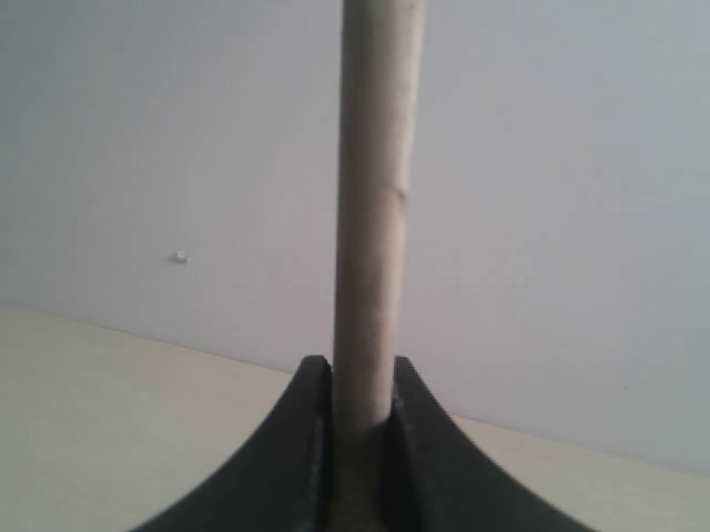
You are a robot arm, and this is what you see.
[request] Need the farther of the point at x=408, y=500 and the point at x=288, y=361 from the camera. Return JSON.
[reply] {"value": "point at x=288, y=361"}
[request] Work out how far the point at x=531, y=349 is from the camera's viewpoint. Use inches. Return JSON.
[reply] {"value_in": 24.1}
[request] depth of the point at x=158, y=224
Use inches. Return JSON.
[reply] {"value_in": 28.8}
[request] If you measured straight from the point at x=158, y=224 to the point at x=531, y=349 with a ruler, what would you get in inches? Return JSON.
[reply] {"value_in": 19.5}
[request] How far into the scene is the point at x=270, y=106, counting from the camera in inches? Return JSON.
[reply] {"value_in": 25.5}
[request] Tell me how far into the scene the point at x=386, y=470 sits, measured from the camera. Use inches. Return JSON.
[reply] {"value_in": 3.8}
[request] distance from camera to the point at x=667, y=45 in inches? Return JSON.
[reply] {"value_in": 20.0}
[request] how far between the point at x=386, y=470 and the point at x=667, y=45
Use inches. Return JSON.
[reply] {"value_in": 21.5}
